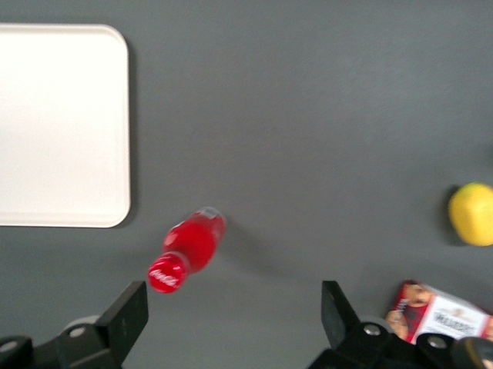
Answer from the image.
TCP to the bottle along tool axis (mm): 127
gripper lateral delta to the tray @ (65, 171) (mm): left: 247
in-hand camera vertical offset from the gripper's centerline to the yellow lemon (mm): up: 3
fingertip plane to the tray (mm): 259
